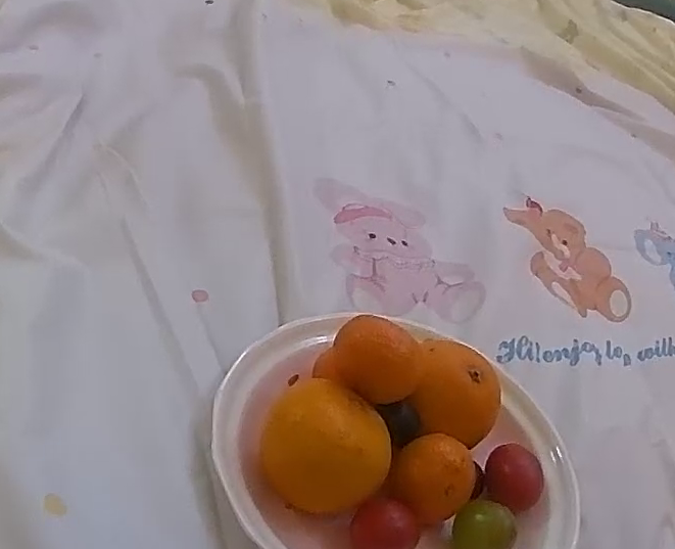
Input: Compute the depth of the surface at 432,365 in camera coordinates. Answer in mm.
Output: ~319 millimeters
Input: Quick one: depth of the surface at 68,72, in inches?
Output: ~20.2 inches
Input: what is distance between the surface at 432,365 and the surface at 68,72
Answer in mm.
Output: ~416 millimeters
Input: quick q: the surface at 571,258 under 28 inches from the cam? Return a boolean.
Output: True
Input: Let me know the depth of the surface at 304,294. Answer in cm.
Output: ~39.2 centimeters
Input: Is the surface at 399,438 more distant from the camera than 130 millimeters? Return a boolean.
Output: True
